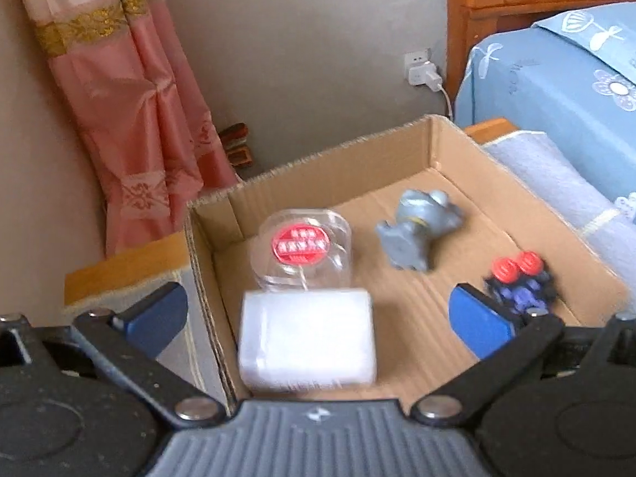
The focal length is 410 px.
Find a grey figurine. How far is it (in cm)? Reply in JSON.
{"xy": [426, 215], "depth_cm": 31.2}
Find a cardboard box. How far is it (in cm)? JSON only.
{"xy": [361, 178], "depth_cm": 38.6}
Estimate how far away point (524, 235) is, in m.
0.304
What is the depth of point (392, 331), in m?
0.282
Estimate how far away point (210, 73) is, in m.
0.963
